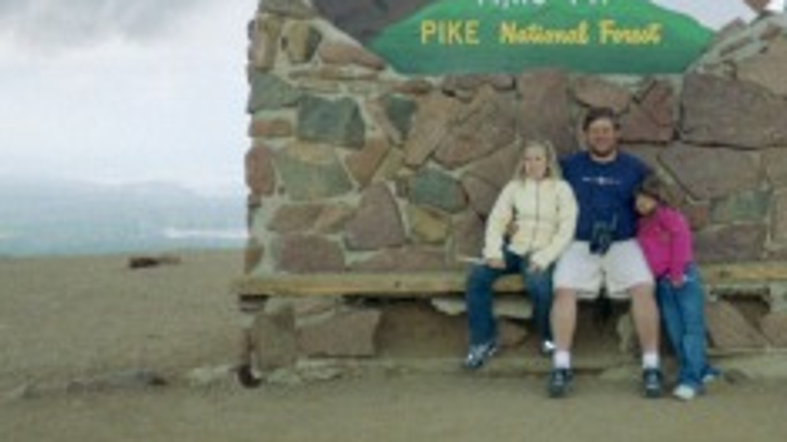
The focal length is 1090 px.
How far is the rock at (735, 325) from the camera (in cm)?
552.7
